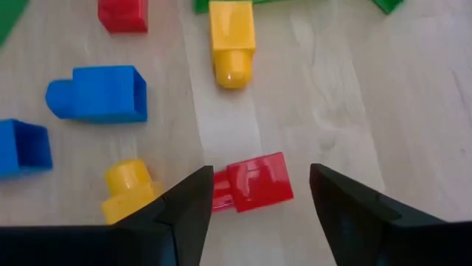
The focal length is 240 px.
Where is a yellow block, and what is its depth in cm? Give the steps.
Pixel: (231, 19)
Opposite edges: (211, 45), (254, 42)
Size in pixels = sqrt((254 - 211)^2 + (45 - 42)^2) = 43 px
Actual size ≈ 2.9 cm
Distance = focal length * actual size / size in pixels = 240 * 2.9 / 43 = 16.2 cm
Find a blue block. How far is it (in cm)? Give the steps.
Pixel: (25, 151)
Opposite edges: (26, 123), (26, 172)
Size in pixels = 172 - 123 = 49 px
Actual size ≈ 3.2 cm
Distance = focal length * actual size / size in pixels = 240 * 3.2 / 49 = 15.7 cm
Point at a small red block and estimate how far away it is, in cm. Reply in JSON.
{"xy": [122, 13], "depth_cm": 16.7}
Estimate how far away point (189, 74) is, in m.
0.18
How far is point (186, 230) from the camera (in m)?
0.07
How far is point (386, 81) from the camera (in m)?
0.20
